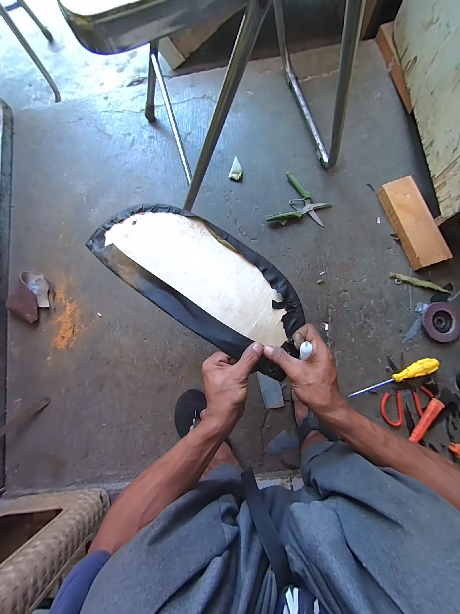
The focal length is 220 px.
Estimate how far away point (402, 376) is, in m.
0.523
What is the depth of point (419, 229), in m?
0.555
